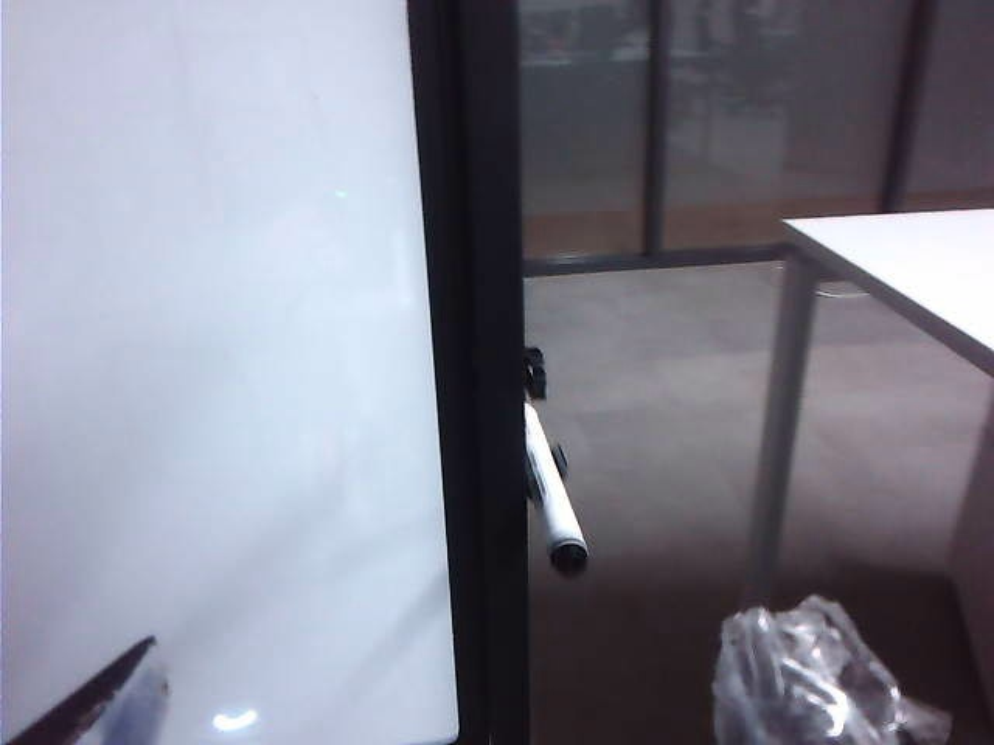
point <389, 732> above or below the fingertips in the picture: Below.
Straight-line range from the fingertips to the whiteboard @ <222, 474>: 10 inches.
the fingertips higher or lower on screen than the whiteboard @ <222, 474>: Lower.
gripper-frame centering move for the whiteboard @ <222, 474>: 5 inches to the left / 5 inches down.
